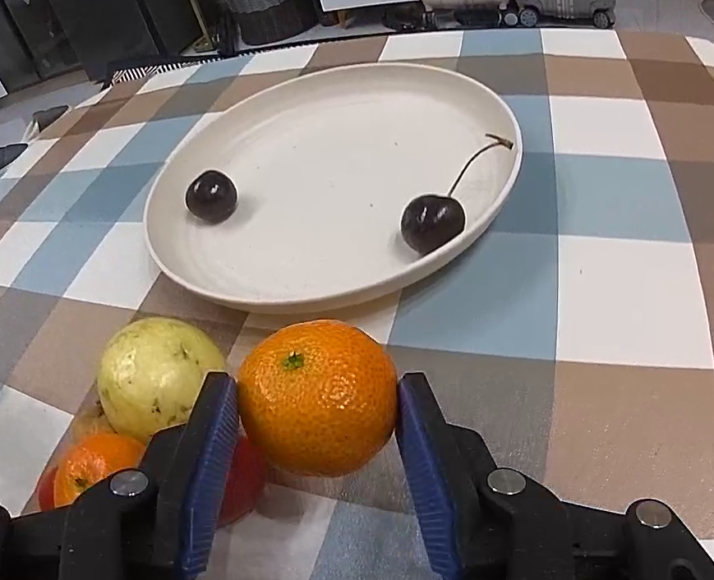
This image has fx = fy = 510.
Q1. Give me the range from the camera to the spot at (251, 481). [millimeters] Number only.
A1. 175

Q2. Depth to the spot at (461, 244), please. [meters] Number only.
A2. 0.215

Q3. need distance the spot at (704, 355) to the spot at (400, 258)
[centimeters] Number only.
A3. 15.5

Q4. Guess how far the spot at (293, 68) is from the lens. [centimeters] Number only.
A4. 45.1

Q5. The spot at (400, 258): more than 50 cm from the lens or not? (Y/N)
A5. N

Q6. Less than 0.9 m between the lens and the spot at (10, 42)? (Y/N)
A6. N

